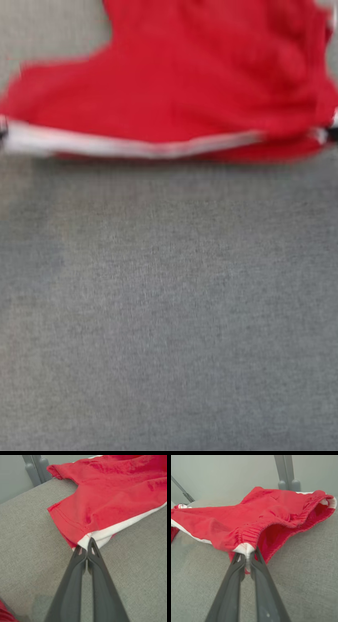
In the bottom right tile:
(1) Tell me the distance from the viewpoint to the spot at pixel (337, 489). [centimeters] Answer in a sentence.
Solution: The picture puts the spot at pixel (337, 489) at a depth of 49.4 cm.
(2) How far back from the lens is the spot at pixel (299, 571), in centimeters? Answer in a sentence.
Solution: The distance between the lens and the spot at pixel (299, 571) is 18.6 cm.
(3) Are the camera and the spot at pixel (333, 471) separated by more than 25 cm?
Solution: Yes
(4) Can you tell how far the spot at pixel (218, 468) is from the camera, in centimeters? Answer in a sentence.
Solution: Looking through the camera, the spot at pixel (218, 468) is about 67.1 cm away.
